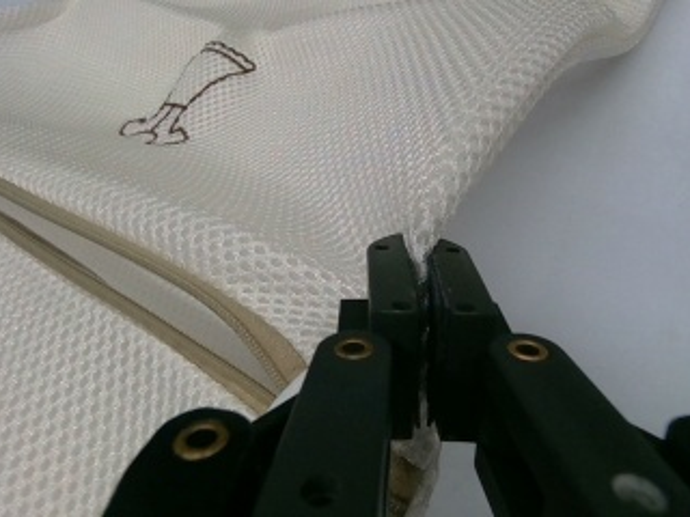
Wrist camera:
Tell me if the spot at pixel (412, 255) is nearer to the camera than 20 centimetres.
Yes.

what's the real distance the spot at pixel (412, 453) to the spot at pixel (412, 255)
Give it in cm. Digits only.
4.1

At what distance from the camera does the spot at pixel (619, 341) appear? Give it in cm. Digits only.
15.5

I'd like the distance from the camera to the spot at pixel (412, 453). Give it in cm. Digits only.
8.6

depth from camera for the spot at pixel (473, 115)
Give it in cm. Digits only.
12.6

Relative to the camera, is the spot at pixel (285, 169) farther off than the spot at pixel (348, 235)?
Yes.

